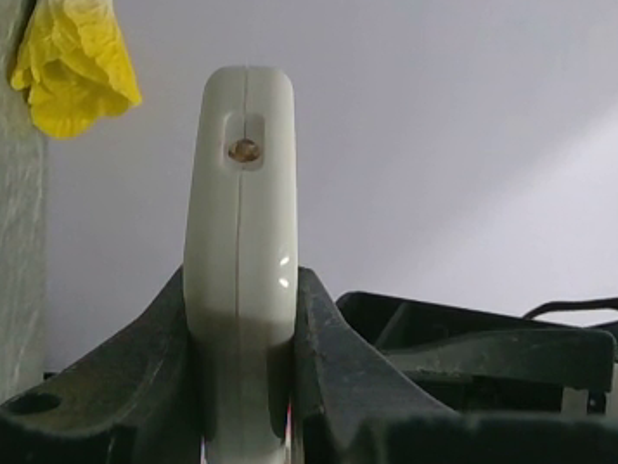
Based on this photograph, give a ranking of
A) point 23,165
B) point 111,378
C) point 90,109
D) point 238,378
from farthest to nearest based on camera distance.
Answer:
point 90,109 → point 23,165 → point 238,378 → point 111,378

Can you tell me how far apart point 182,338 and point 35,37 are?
1.986 feet

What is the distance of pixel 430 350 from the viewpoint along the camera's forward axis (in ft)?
0.740

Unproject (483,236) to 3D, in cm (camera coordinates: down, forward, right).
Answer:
(0.5, 89.7, 22.8)

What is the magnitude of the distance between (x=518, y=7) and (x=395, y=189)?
297 millimetres

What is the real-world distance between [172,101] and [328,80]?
0.197 metres

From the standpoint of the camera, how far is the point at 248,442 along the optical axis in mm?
125

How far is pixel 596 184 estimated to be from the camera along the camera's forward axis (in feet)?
3.037

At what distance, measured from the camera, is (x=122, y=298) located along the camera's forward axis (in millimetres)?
809

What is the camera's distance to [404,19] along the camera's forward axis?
0.868m

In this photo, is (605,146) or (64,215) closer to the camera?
(64,215)

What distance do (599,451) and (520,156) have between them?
915mm

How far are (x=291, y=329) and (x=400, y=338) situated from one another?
0.532 ft

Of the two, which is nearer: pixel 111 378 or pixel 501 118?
pixel 111 378

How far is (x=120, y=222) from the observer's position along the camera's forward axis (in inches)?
31.76

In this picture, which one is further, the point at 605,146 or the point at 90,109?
the point at 605,146

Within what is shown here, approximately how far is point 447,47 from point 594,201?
0.289 m

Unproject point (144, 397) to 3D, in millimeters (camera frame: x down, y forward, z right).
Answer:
(18, 76, -18)

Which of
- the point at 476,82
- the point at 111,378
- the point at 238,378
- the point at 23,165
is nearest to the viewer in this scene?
the point at 111,378

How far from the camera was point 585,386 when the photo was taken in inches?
9.57

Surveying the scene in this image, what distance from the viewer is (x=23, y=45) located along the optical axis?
619mm

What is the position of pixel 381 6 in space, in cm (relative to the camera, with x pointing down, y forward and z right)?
(-29.1, 86.3, 9.3)

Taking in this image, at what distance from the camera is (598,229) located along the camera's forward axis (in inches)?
36.58
